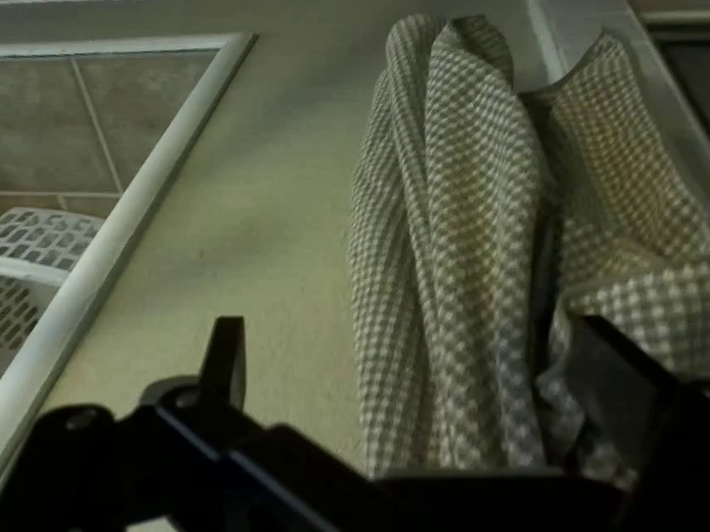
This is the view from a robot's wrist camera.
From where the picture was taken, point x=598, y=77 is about 0.536 metres away.
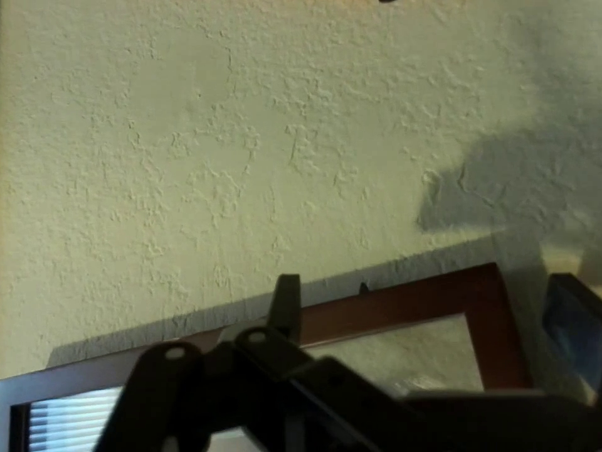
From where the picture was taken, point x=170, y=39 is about 0.323 metres away.
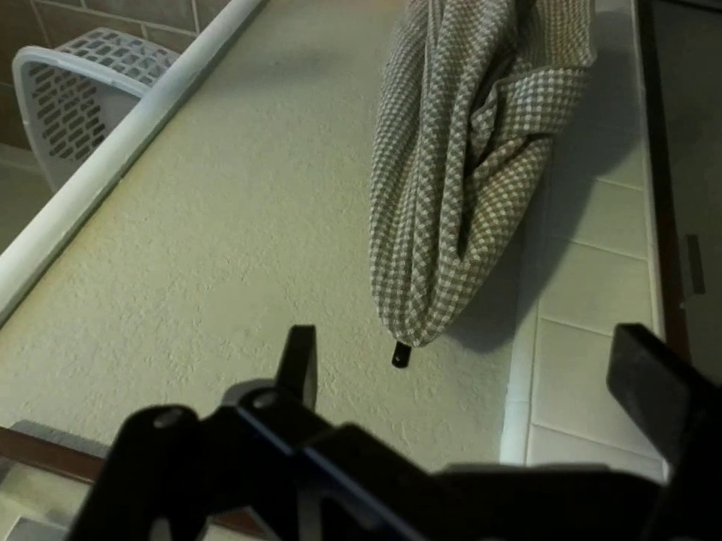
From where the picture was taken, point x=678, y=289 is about 0.570 metres away.
